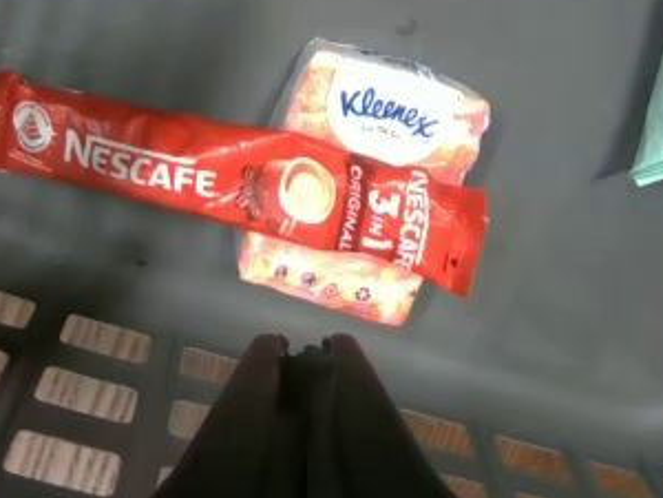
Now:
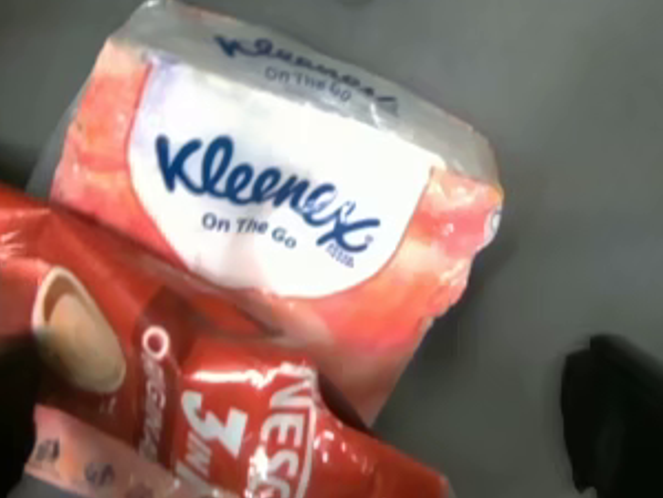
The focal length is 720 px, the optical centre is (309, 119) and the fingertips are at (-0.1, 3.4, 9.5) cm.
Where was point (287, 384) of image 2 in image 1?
[415, 180]
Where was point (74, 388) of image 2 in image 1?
[304, 223]
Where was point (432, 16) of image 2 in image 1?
[442, 35]
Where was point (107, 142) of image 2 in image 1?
[316, 98]
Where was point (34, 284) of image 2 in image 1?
[281, 171]
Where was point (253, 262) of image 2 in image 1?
[384, 148]
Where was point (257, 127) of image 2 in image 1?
[382, 83]
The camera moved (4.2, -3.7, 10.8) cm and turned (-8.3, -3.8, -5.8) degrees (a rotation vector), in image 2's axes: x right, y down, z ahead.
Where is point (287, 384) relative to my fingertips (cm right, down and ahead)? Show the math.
Match in image 1: (415, 180)
Lens distortion: small
With the camera's turn undone = (415, 180) rotated by (8.3, 3.8, 5.8) degrees = (462, 89)
Parallax in y = 89 − 384 = -295 px
Pixels from centre = 89 − 119 = -30 px
Depth = (focal length × move down − pixels from centre × move ahead) ÷ parallax = (720 × (-3.7) − (-30) × 10.8) ÷ (-295) = (-2664 − (-324)) ÷ (-295) = -2340 ÷ (-295) = 7.9 cm
Right of the camera = (x − centre x) × depth ÷ focal length = (287 − 309) × 7.9 ÷ 720 = -0.2 cm
Down from the camera = (y − centre y) × depth ÷ focal length = (384 − 119) × 7.9 ÷ 720 = 2.9 cm
From the fingertips = (right, down, depth) − fingertips = (-0.2, 2.9, 7.9) − (-0.1, 3.4, 9.5) = (-0.1, -0.5, -1.6) cm
Is that point where the fingertips would close? maybe
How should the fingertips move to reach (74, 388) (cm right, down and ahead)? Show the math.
Match in image 1: (304, 223)
Lens distortion: small
With the camera's turn undone = (304, 223) rotated by (8.3, 3.8, 5.8) degrees = (346, 120)
Parallax in x = 346 − 74 = 272 px
Pixels from centre = 346 − 309 = 37 px
Depth = (focal length × move right − pixels from centre × move ahead) ÷ parallax = (720 × 4.2 − 37 × 10.8) ÷ 272 = (3024 − 399.6) ÷ 272 = 2624.4 ÷ 272 = 9.6 cm
Right of the camera = (x − centre x) × depth ÷ focal length = (74 − 309) × 9.6 ÷ 720 = -3.1 cm
Down from the camera = (y − centre y) × depth ÷ focal length = (388 − 119) × 9.6 ÷ 720 = 3.6 cm
From the fingertips = (right, down, depth) − fingertips = (-3.1, 3.6, 9.6) − (-0.1, 3.4, 9.5) = (-3.0, 0.2, 0.1) cm
Is that point where the fingertips would close? maybe
